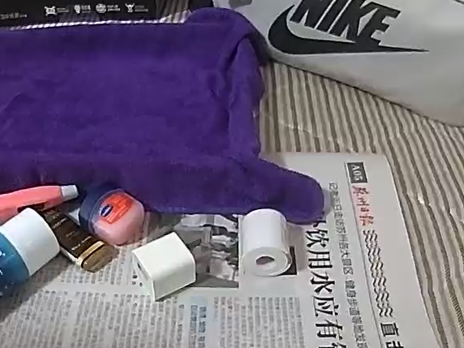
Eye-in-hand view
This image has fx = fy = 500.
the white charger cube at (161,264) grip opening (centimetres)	3
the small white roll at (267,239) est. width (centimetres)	3
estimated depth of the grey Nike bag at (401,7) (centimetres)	36
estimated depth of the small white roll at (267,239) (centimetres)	29
